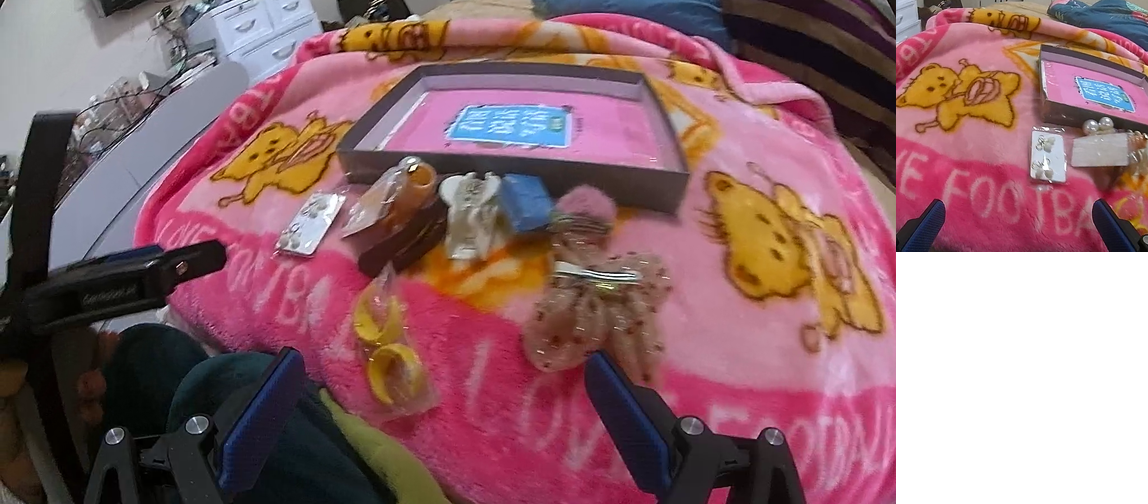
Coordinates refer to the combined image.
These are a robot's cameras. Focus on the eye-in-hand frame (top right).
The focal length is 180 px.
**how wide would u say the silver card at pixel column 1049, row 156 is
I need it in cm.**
4

